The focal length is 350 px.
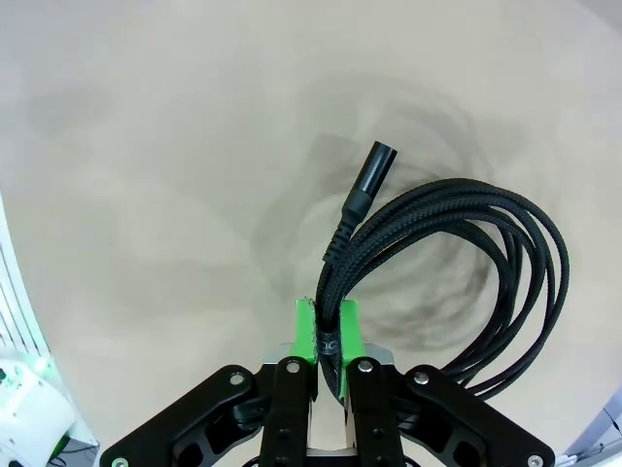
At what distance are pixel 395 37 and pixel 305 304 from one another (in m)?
0.12

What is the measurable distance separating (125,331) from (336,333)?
0.14 metres

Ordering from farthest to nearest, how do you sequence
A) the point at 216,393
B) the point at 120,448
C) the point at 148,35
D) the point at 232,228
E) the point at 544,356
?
the point at 544,356 → the point at 232,228 → the point at 148,35 → the point at 216,393 → the point at 120,448

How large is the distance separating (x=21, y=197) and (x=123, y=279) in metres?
0.09

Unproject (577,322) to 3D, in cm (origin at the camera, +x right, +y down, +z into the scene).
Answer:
(20.9, 6.2, 21.5)

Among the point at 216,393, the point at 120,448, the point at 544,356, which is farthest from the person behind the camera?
the point at 544,356

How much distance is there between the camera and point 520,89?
0.470ft

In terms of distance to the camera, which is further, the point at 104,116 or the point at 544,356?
the point at 544,356

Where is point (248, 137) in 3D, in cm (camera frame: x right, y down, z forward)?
(-2.9, -4.8, 15.3)

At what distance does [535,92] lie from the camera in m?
0.14

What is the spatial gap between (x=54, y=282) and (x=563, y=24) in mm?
337

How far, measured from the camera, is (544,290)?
0.20 m

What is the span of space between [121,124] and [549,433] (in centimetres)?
48.0

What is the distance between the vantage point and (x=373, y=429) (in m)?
0.08

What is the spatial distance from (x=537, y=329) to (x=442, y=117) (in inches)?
6.72

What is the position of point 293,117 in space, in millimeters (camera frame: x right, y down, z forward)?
(-9, -56, 150)

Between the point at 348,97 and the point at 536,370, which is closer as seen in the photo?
the point at 348,97

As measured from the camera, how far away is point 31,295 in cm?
18.8

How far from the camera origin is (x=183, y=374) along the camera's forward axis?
0.22m

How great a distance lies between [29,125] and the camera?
140mm

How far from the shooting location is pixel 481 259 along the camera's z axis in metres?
0.18

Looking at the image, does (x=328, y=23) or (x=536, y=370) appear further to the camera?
(x=536, y=370)

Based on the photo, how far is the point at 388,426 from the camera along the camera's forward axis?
7.9cm
